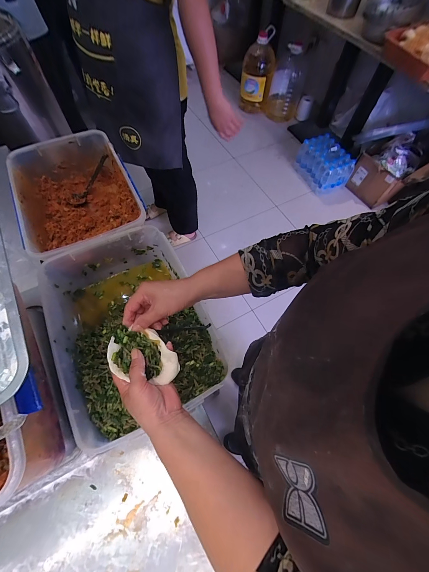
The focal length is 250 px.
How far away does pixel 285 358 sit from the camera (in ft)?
0.836

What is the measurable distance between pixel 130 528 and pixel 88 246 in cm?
56.7

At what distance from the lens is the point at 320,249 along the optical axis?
1.105 ft

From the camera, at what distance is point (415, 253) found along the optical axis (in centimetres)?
19.7

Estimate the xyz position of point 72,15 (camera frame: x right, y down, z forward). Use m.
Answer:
(-0.448, -0.852, 0.803)

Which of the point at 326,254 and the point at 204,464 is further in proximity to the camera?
the point at 326,254

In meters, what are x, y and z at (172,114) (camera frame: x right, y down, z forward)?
(-0.176, -0.711, 1.051)

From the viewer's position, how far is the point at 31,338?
47.3 cm

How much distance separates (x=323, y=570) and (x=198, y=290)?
300 millimetres

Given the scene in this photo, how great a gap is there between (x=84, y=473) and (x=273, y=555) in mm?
379

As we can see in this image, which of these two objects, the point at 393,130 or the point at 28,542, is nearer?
the point at 28,542

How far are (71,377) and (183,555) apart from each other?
359mm

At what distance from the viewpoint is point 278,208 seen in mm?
1989

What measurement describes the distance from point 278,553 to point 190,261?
64.28 inches

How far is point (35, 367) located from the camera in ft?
1.422

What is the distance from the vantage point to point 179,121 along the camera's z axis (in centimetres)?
108.7

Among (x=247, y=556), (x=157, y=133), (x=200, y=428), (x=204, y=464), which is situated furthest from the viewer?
(x=157, y=133)

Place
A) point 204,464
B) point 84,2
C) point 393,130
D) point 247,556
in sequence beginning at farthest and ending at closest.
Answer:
point 393,130
point 84,2
point 204,464
point 247,556

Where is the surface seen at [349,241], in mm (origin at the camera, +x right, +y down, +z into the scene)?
(158, -51, 291)

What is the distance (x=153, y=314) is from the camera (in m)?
0.377

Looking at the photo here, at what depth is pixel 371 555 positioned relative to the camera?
135mm

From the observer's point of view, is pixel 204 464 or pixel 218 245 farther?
pixel 218 245

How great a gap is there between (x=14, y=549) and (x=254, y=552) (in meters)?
0.442
